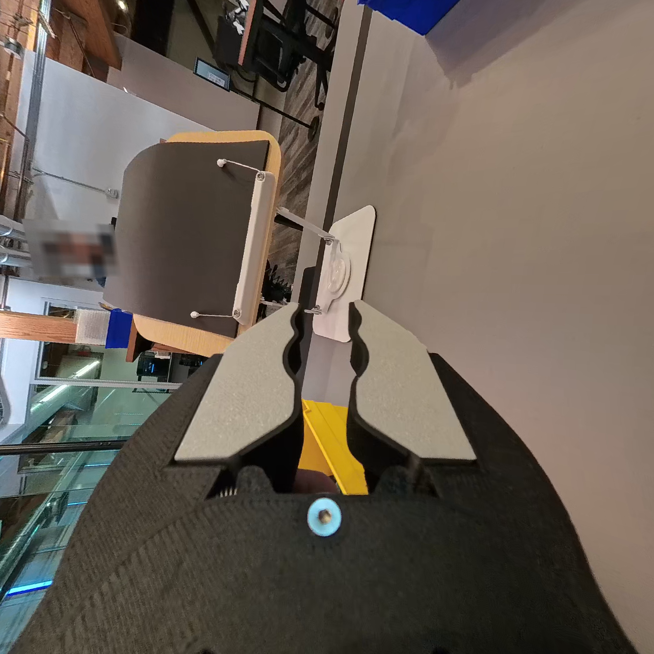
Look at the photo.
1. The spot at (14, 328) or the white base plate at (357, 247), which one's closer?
The white base plate at (357, 247)
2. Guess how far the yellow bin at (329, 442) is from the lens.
Approx. 28.4 centimetres
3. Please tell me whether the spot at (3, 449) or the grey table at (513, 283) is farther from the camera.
The spot at (3, 449)
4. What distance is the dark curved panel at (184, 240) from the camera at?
Approx. 43.8 centimetres
